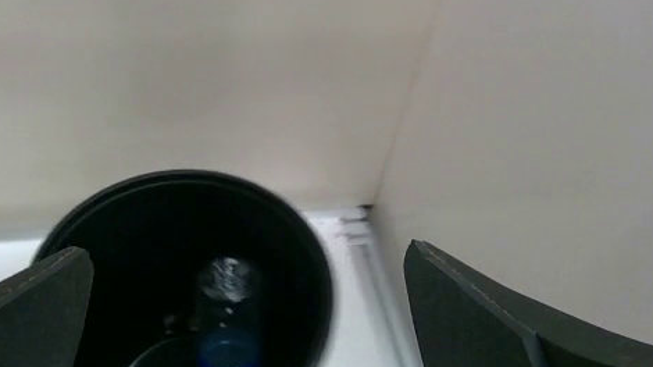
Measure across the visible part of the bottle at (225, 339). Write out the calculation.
Actual span ≈ 5.8 cm
Opposite edges: (198, 340), (259, 339)
Span in the image = √((259 - 198)² + (340 - 339)²) = 61 px
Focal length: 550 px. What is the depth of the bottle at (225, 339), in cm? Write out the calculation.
Depth = focal length × actual span / span in the image = 550 × 5.8 / 61 = 52.3 cm
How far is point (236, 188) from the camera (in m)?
0.493
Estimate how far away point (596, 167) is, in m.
0.414
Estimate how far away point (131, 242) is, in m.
0.516
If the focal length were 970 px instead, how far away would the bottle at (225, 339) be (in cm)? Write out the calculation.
Depth = focal length × actual span / span in the image = 970 × 5.8 / 61 = 92.2 cm
